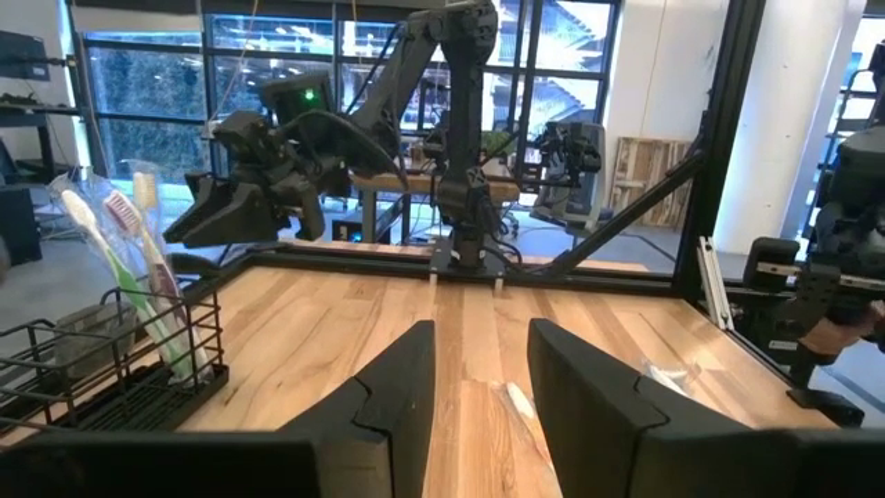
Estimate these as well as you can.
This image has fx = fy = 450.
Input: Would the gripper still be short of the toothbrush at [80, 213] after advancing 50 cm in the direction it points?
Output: No
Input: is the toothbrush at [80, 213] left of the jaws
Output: Yes
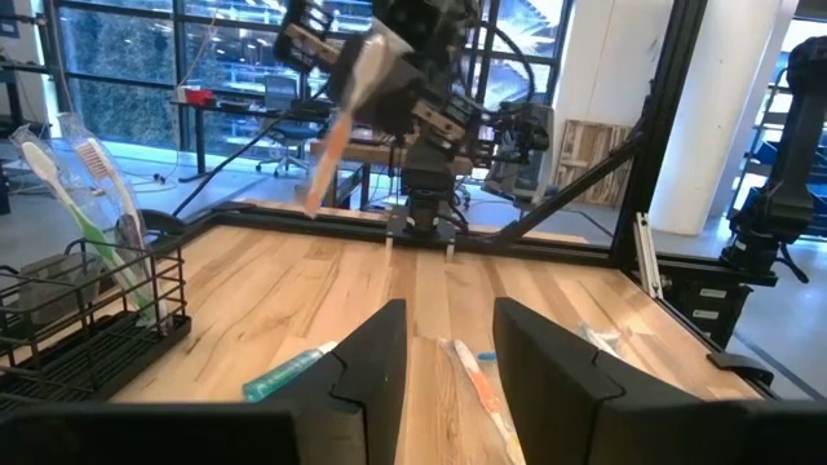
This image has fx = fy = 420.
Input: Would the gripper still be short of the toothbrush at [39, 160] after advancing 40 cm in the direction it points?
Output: No
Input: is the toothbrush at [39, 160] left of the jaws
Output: Yes
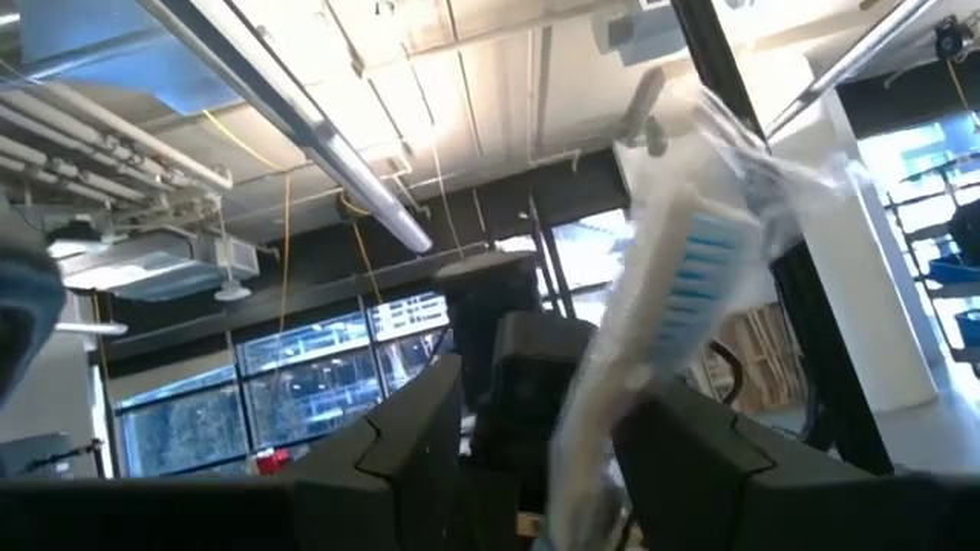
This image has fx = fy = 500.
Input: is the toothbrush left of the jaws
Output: No
